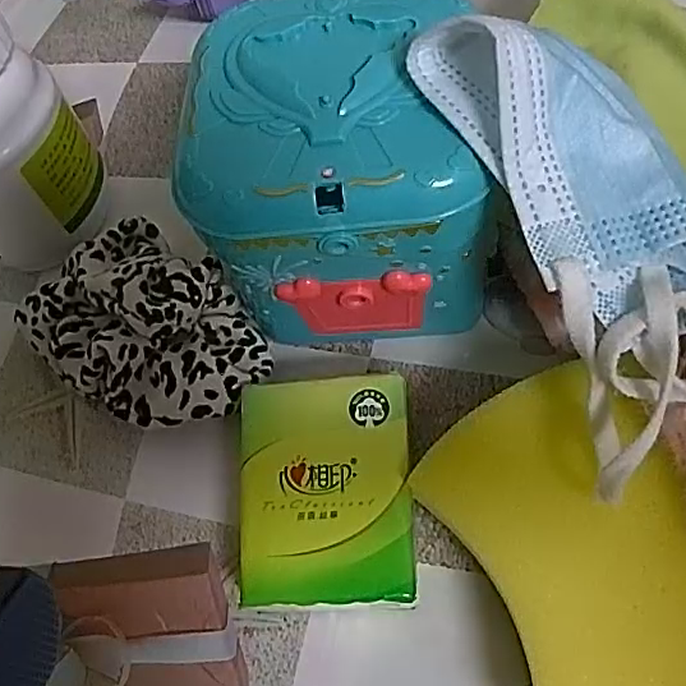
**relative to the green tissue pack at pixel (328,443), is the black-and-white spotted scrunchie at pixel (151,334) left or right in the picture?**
Left.

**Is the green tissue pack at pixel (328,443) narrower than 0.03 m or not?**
No.

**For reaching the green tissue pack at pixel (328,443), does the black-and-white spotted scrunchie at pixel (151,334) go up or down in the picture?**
Down.

